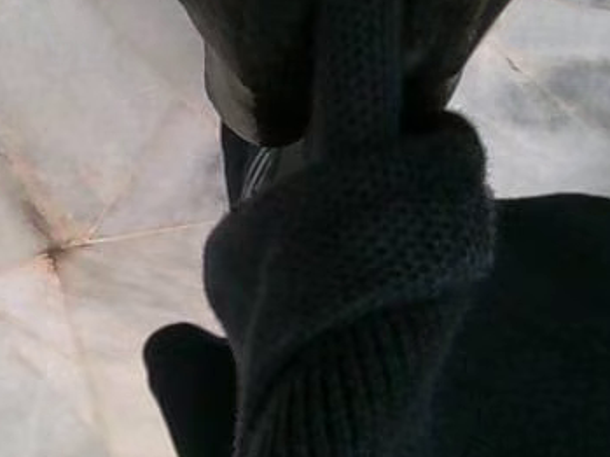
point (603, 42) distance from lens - 32 in
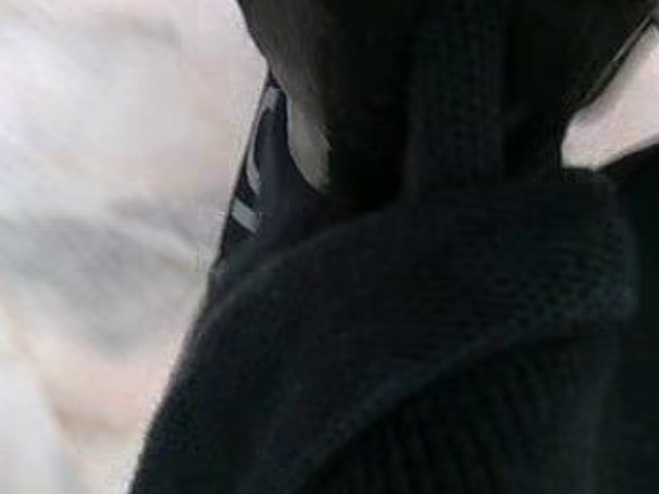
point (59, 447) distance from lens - 31 in
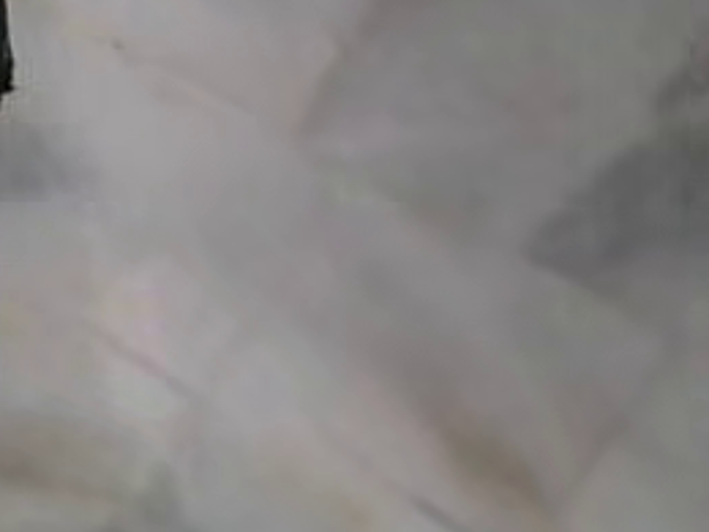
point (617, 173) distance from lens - 28 in
